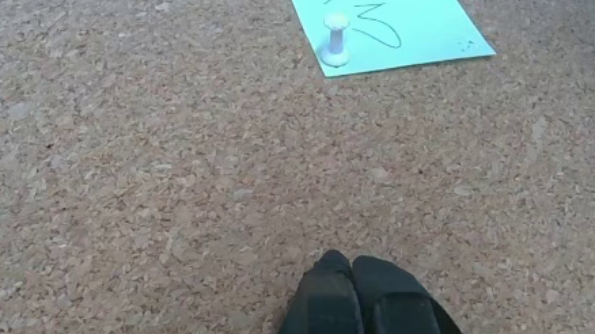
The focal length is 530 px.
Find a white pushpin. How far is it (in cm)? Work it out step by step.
Pixel: (333, 53)
Endpoints: (334, 12), (334, 65)
Size in pixels = 65 - 12 = 53 px
Actual size ≈ 1.4 cm
Distance = focal length × actual size / size in pixels = 530 × 1.4 / 53 = 14.0 cm
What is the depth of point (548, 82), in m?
0.147
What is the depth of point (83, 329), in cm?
9.7
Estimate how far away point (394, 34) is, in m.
0.155
